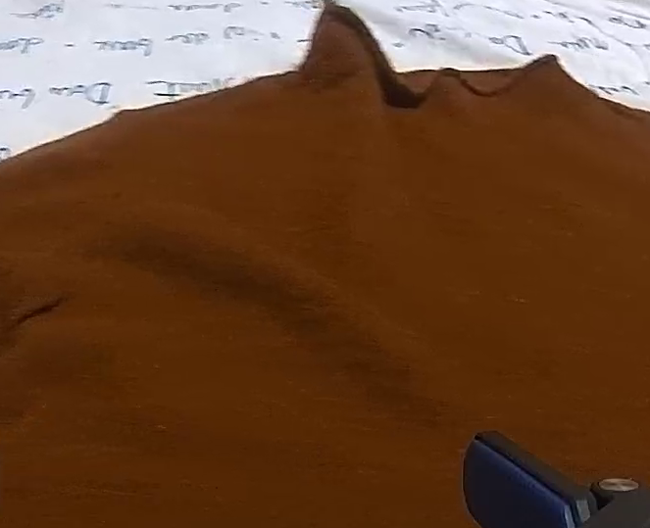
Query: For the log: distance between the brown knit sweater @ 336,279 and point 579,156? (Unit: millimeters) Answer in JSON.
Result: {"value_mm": 159}
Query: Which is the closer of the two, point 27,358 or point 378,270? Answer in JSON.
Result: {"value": "point 27,358"}
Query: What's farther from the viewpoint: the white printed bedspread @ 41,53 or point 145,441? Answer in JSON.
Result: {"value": "white printed bedspread @ 41,53"}
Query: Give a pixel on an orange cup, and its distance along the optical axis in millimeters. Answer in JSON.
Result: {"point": null, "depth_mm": null}
